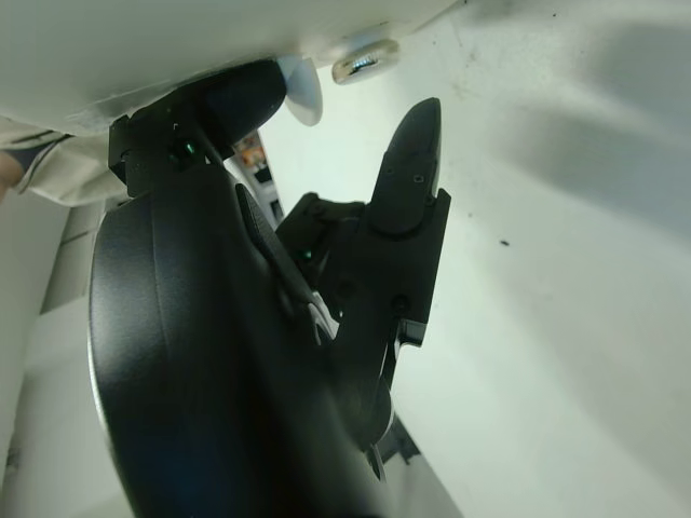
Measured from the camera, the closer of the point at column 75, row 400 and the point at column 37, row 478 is the point at column 37, row 478.
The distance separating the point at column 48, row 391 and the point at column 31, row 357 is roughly 0.30 meters.
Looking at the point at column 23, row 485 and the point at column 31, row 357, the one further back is the point at column 31, row 357.
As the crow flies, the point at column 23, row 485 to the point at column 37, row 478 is 0.08 meters.
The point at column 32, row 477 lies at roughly 1.63 meters from the camera.
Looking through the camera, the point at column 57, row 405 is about 1.86 meters away.
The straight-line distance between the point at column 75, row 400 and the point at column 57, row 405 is 0.10 meters.
